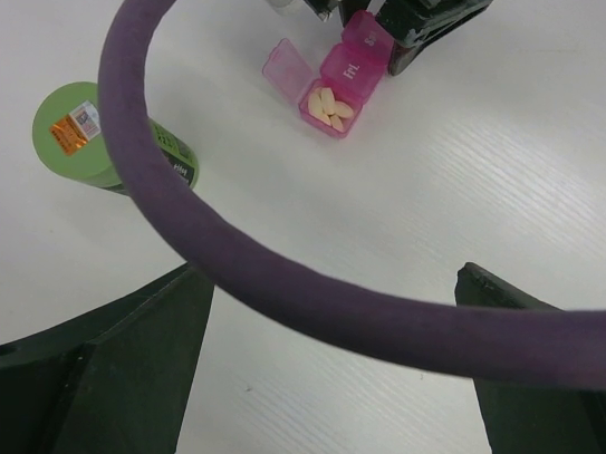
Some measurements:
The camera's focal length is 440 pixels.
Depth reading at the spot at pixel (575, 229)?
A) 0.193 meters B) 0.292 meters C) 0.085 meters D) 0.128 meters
B

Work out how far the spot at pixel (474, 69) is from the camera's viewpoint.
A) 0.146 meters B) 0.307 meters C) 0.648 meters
B

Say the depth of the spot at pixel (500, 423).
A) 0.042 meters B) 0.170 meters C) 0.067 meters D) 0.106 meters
D

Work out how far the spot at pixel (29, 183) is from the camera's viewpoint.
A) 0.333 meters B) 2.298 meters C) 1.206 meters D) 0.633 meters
A

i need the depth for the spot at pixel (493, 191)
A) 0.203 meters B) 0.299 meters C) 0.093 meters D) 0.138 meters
B

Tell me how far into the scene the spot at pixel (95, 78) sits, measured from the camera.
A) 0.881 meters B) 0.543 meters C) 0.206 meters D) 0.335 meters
D

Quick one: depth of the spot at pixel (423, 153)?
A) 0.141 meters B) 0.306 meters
B

